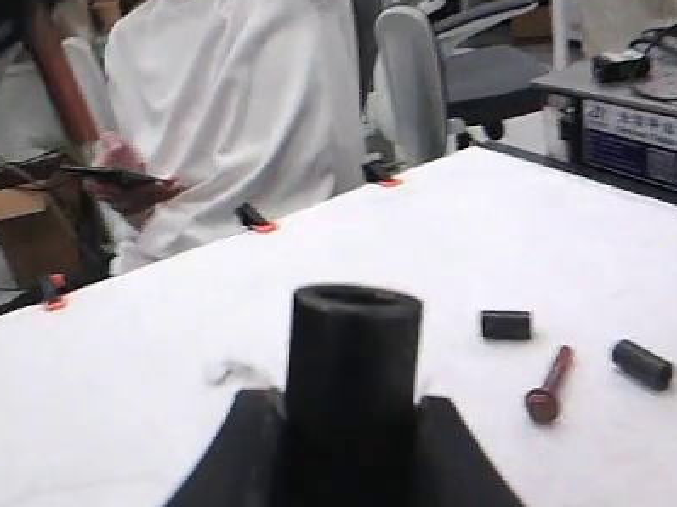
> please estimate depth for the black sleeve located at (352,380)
Roughly 4.2 inches from the viewpoint.
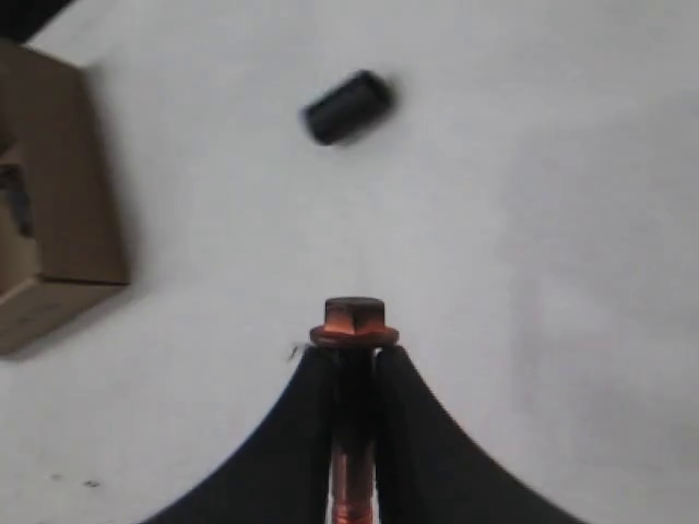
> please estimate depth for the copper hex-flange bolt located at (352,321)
Roughly 4.3 inches from the viewpoint.
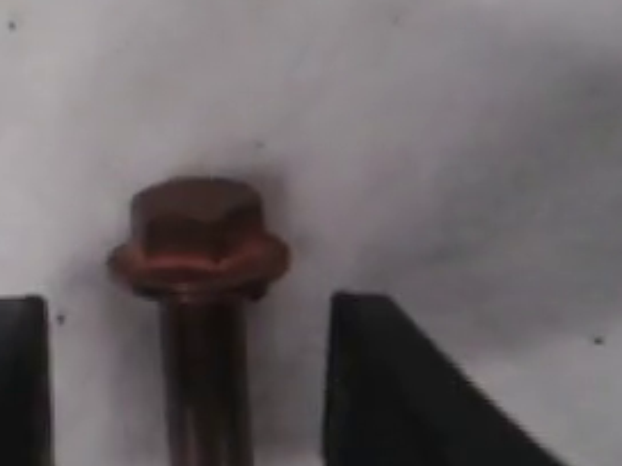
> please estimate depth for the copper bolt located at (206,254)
Roughly 4.8 inches from the viewpoint.
